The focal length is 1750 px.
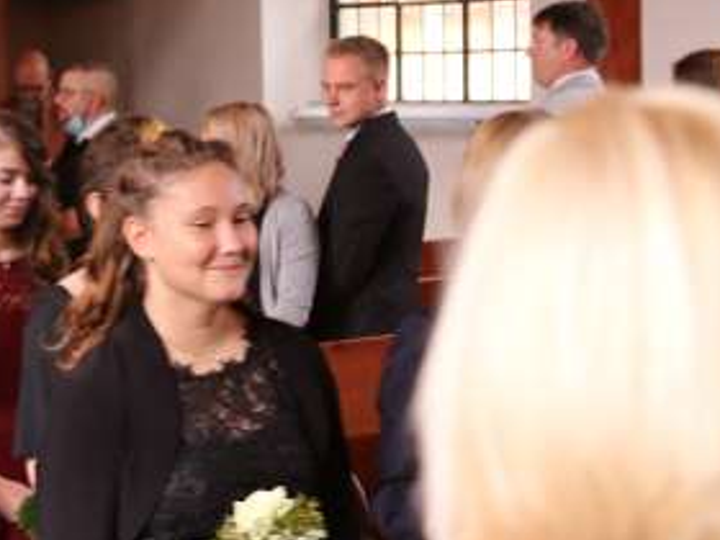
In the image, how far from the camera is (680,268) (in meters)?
1.09

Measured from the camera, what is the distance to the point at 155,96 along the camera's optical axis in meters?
13.0

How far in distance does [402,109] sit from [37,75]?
267cm

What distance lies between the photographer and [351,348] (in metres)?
4.66

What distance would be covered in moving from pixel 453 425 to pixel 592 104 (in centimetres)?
24

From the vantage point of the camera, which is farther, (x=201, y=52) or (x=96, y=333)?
(x=201, y=52)

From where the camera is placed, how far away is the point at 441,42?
11.4 meters

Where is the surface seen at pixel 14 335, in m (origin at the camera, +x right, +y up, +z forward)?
(-0.85, -0.16, 4.28)

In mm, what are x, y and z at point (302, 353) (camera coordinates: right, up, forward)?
(-99, -142, 2987)

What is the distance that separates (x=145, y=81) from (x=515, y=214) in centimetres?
1217

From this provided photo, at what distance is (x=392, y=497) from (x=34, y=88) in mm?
7359

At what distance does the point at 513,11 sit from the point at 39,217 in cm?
691

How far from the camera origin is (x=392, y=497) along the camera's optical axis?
9.16 ft

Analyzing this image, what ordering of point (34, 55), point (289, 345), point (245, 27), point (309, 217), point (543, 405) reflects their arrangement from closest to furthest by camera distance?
point (543, 405) < point (289, 345) < point (309, 217) < point (34, 55) < point (245, 27)

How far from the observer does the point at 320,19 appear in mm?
12081

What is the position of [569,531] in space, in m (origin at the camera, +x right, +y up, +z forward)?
(0.13, -0.17, 1.15)

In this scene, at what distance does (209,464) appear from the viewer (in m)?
2.84

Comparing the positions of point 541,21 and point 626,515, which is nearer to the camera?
point 626,515

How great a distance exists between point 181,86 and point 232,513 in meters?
10.1

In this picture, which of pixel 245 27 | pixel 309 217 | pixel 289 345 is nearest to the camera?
pixel 289 345

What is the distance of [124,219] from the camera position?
3046 millimetres

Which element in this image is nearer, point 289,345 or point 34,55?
point 289,345

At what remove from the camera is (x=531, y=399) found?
112 cm
